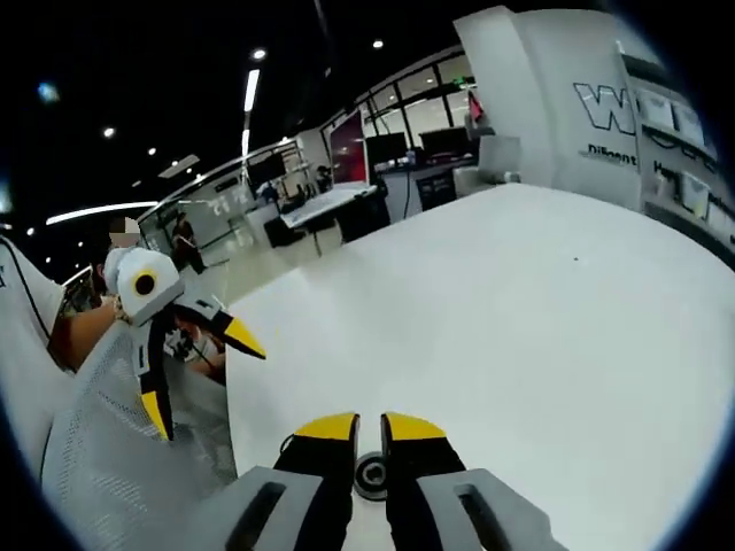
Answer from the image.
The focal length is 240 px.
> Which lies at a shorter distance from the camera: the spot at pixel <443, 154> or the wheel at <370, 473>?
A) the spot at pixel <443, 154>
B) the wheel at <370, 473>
B
